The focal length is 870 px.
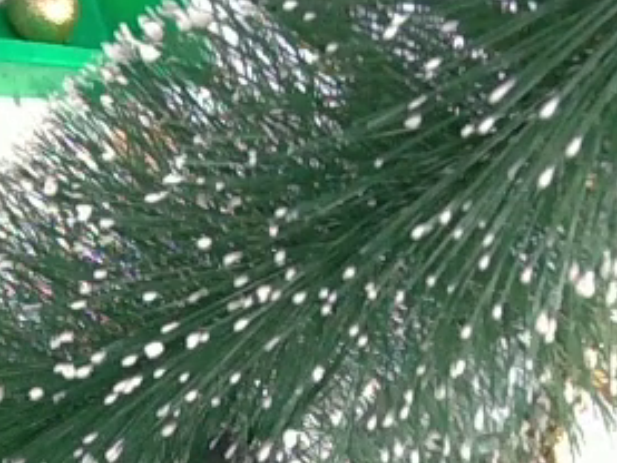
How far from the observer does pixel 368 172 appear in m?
0.145

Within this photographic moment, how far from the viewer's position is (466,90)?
140 millimetres

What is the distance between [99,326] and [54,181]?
2.9 centimetres

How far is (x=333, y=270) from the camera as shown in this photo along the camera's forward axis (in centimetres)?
14.6

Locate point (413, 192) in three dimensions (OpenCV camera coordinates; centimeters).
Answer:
(1.7, -0.6, 14.3)

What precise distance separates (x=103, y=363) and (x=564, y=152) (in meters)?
0.086

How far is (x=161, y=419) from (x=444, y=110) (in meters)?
0.071

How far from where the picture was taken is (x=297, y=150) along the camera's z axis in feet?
0.487

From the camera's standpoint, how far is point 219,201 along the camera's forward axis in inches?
5.99

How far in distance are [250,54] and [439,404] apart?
0.067 metres

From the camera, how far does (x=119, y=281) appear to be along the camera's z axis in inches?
6.17

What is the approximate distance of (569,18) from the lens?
0.134 m

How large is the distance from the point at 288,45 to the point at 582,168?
2.03 inches

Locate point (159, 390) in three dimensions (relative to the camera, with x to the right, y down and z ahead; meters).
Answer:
(-0.027, 0.028, 0.152)

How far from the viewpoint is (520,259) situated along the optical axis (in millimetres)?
141

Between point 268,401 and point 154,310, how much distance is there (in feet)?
0.086

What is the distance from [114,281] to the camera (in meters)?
0.157

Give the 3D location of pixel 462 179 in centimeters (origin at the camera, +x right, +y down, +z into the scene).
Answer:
(2.4, -0.8, 14.0)
